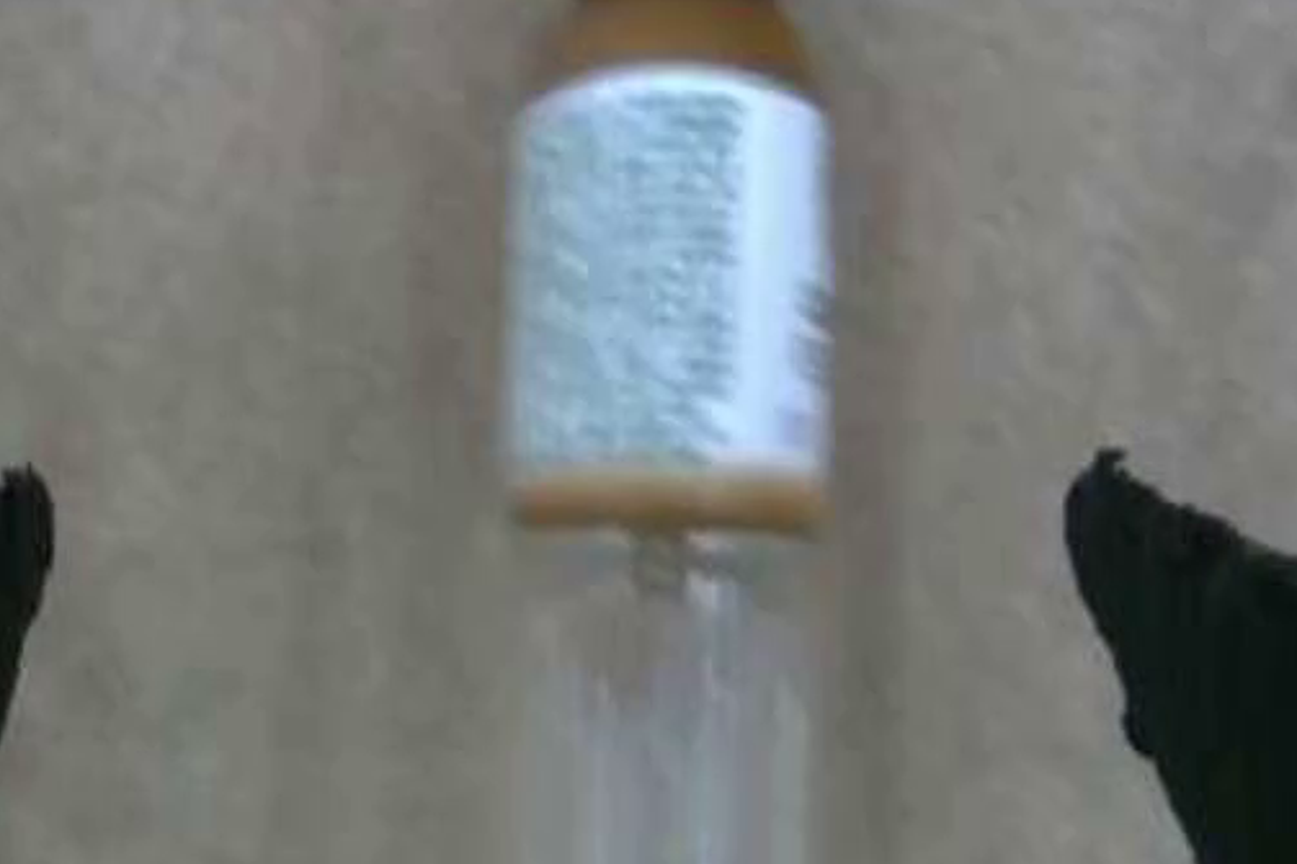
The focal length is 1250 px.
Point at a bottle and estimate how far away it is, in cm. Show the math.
Location: (666, 223)
Opposite edges: (505, 472), (822, 478)
Size in pixels = sqrt((822 - 505)^2 + (478 - 472)^2) = 317 px
Actual size: about 5.1 cm
Distance from the camera = focal length * actual size / size in pixels = 1250 * 5.1 / 317 = 20.1 cm
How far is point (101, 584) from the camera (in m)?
0.262
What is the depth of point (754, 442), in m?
0.196
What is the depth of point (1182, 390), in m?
0.225
